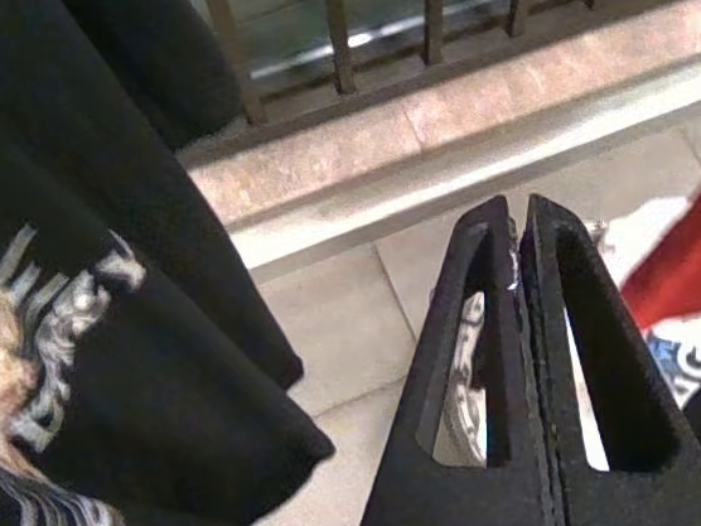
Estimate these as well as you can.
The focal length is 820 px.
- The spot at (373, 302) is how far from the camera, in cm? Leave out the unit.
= 129.4
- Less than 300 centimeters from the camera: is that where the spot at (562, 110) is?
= yes
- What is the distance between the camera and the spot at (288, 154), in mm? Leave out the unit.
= 1135
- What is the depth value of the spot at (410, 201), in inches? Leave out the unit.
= 50.1
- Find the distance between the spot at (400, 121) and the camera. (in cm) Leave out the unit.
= 114.1
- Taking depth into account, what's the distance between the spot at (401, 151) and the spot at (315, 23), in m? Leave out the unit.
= 0.207
